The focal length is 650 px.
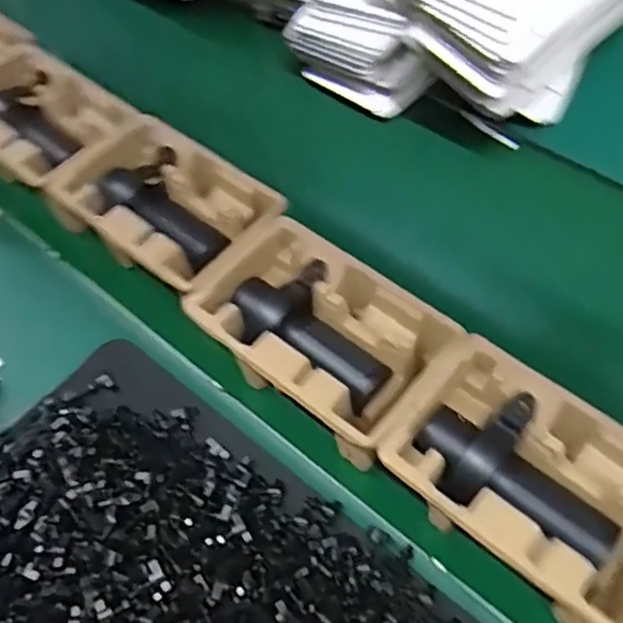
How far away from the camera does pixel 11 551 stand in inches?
22.01

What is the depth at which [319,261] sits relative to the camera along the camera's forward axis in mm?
624

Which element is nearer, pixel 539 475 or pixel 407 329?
pixel 539 475

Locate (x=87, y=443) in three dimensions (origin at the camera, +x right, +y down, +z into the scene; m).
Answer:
(-0.208, 0.123, 0.602)

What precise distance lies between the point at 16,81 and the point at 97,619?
2.170 ft

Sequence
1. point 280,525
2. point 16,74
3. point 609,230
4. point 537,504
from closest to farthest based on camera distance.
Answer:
point 537,504
point 280,525
point 16,74
point 609,230

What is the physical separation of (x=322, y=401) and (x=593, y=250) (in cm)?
58.3

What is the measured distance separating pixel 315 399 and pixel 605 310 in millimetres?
601

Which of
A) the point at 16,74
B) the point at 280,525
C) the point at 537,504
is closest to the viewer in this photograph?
the point at 537,504

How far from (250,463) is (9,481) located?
0.735 feet

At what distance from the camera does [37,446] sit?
24.18 inches

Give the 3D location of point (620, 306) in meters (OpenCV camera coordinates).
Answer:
(0.453, -0.008, 0.949)

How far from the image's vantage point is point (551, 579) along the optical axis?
18.71 inches

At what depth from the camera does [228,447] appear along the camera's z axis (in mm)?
650

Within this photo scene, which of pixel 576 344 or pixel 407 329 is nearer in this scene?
pixel 407 329

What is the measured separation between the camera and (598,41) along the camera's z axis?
92.4 cm

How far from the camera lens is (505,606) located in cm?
60.8

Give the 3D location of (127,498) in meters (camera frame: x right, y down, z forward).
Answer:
(-0.160, 0.163, 0.564)

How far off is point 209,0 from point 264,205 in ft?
2.087

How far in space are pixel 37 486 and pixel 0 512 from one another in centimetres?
3.8

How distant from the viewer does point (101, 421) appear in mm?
623

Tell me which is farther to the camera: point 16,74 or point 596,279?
point 596,279

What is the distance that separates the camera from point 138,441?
2.020ft
